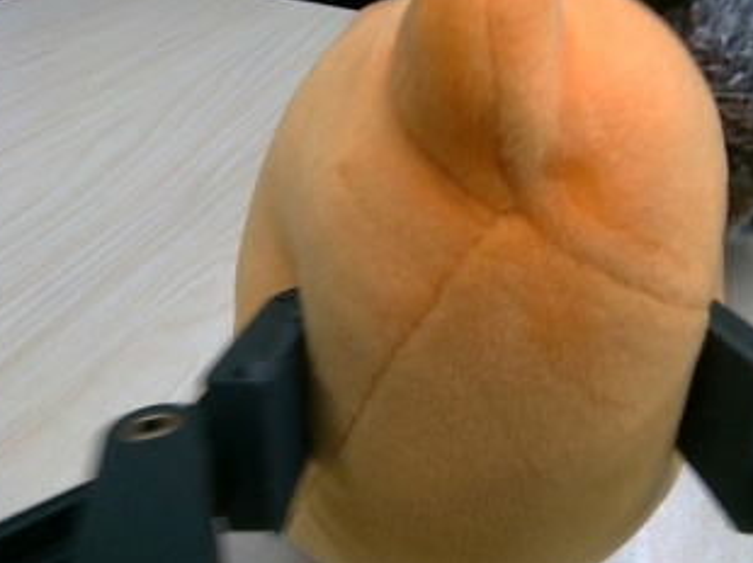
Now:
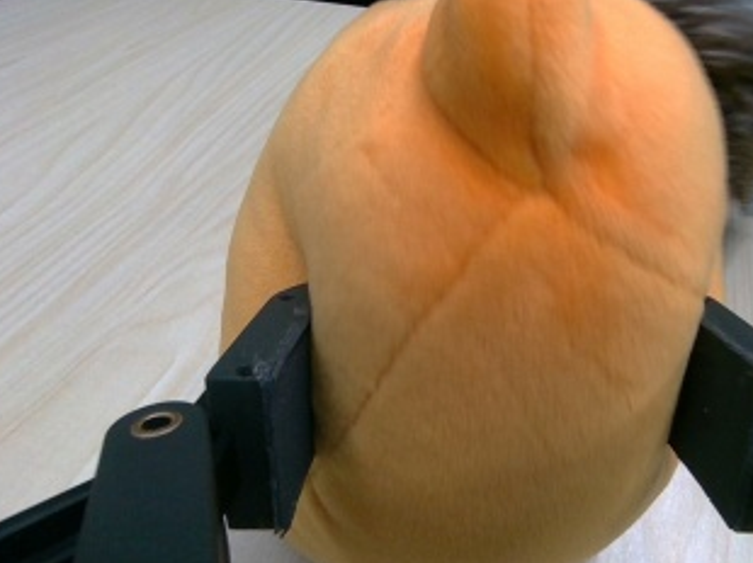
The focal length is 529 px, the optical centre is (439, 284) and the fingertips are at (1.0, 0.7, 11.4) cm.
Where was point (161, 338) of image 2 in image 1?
[185, 340]
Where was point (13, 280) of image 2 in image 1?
[41, 274]
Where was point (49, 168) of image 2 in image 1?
[77, 164]
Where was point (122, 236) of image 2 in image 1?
[149, 236]
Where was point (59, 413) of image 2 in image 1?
[85, 409]
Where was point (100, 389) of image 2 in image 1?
[126, 387]
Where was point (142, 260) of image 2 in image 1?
[167, 261]
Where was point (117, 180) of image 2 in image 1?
[145, 179]
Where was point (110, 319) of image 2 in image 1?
[136, 318]
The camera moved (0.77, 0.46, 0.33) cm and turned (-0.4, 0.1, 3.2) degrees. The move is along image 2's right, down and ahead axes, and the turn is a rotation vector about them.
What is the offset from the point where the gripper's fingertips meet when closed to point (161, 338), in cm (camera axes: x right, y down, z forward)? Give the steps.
Match in image 1: (185, 340)
Lens distortion: small
Without the rotation = (185, 340) rotated by (0.4, -0.1, -3.2) degrees = (187, 350)
Shift in x = 187 − 161 = 26 px
Pixels from centre = 187 − 439 = -252 px
Depth = (focal length × move right − pixels from centre × move ahead) / shift = (529 × 0.77 − (-252) × 0.33) / 26 = (407.33 − (-83.16)) / 26 = 490.49 / 26 = 18.9 cm
Right of the camera = (x − centre x) × depth / focal length = (161 − 439) × 18.9 / 529 = -9.9 cm
Down from the camera = (y − centre y) × depth / focal length = (338 − 284) × 18.9 / 529 = 1.9 cm
From the fingertips = (right, down, depth) − fingertips = (-9.9, 1.9, 18.9) − (1.0, 0.7, 11.4) = (-10.9, 1.2, 7.5) cm
Between the fingers? no
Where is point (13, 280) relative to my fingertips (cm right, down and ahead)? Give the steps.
Match in image 1: (41, 274)
Lens distortion: small
Without the rotation = (41, 274) rotated by (0.4, -0.1, -3.2) degrees = (40, 293)
Shift in x = 40 − 13 = 27 px
Pixels from centre = 40 − 439 = -399 px
Depth = (focal length × move right − pixels from centre × move ahead) / shift = (529 × 0.77 − (-399) × 0.33) / 27 = (407.33 − (-131.67)) / 27 = 539 / 27 = 20.0 cm
Right of the camera ≈ -16.3 cm
Down from the camera ≈ -0.2 cm
From the fingertips = (right, down, depth) − fingertips = (-16.3, -0.2, 20.0) − (1.0, 0.7, 11.4) = (-17.3, -0.9, 8.6) cm
Between the fingers? no
